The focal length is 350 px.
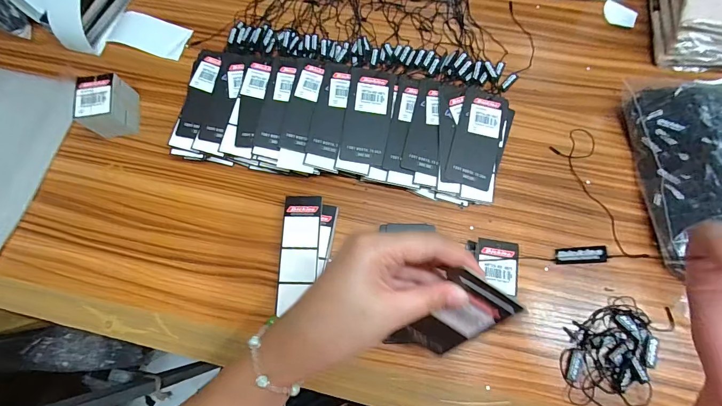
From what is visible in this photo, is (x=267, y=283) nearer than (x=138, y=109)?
Yes

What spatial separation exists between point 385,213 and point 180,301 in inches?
8.72

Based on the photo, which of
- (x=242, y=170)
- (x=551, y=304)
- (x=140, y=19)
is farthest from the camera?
(x=140, y=19)

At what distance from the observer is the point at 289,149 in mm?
369

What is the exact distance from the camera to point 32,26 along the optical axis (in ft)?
1.46

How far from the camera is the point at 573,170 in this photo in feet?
1.24

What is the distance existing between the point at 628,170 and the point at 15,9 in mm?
737

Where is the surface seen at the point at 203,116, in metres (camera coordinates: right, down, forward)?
(-0.171, -0.093, 0.382)

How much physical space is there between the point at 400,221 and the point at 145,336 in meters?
0.27

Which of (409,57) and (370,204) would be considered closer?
(370,204)

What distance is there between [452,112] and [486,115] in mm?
36

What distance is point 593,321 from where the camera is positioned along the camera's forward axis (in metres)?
0.33

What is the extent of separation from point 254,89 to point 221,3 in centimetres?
17.8

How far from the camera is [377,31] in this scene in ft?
1.44

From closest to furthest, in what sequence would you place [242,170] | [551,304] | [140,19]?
1. [551,304]
2. [242,170]
3. [140,19]

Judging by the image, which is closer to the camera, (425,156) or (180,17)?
(425,156)

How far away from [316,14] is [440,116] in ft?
0.72

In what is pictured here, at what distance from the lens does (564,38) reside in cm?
43.3

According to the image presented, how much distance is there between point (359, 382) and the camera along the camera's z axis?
0.32 m

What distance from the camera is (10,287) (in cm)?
36.2

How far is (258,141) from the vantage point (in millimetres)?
374

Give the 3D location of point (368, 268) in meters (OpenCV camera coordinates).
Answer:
(0.004, 0.038, 0.204)

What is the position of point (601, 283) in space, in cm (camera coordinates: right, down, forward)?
(23.5, 7.9, 34.5)
